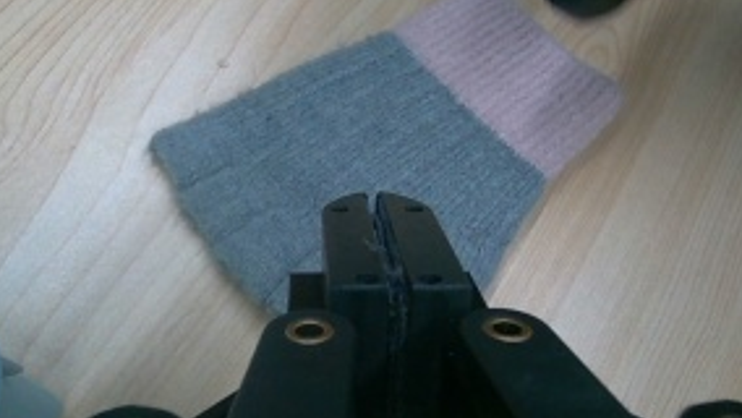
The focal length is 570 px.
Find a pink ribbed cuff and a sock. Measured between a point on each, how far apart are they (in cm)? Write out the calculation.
Pink ribbed cuff: pixel (539, 97), depth: about 23.2 cm
Sock: pixel (442, 113), depth: about 22.0 cm
Gap in the image plane: about 4.3 cm
Depth gap = 23.2 - 22.0 = 1.2 cm
Straight-line distance = sqrt(gap in the image plane^2 + depth gap^2) = sqrt(4.3^2 + 1.2^2) = 4.5 cm
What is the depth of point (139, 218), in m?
0.186
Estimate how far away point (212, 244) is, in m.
0.185
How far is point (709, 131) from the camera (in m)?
0.241
